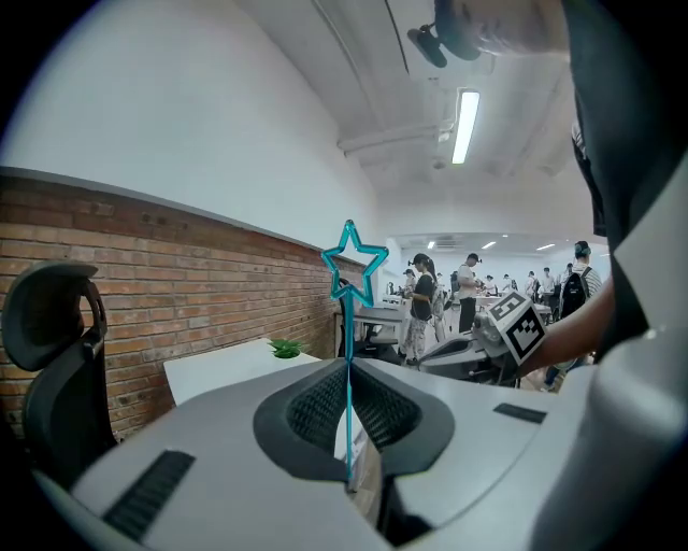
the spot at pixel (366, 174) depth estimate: 272 centimeters.
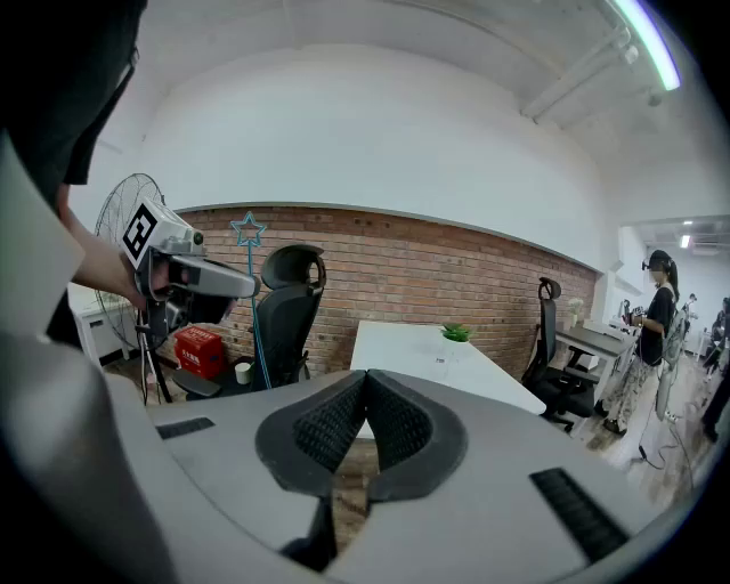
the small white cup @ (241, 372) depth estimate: 74 centimeters.
